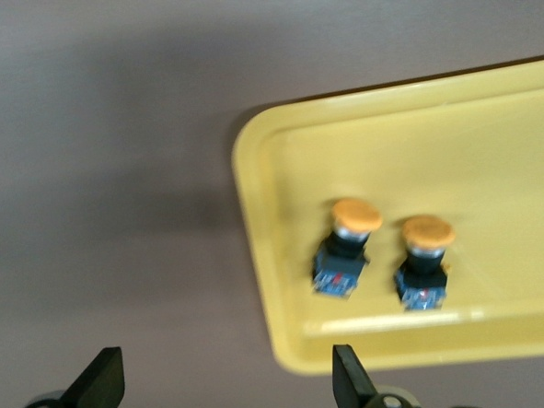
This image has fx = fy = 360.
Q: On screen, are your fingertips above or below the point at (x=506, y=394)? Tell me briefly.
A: In the image, the fingertips are above the point at (x=506, y=394).
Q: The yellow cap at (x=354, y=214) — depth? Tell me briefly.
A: 11.0 in.
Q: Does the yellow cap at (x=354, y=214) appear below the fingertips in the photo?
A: No.
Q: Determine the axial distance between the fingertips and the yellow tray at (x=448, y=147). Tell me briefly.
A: 4.6 in more.
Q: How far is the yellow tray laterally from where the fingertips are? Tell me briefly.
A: Close to 6.4 in right.
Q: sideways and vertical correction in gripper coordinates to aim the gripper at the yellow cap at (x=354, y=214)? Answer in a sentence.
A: Move the gripper 3.7 in right and 2.1 in up.
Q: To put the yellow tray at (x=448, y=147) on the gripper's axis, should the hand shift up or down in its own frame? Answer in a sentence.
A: Go up.
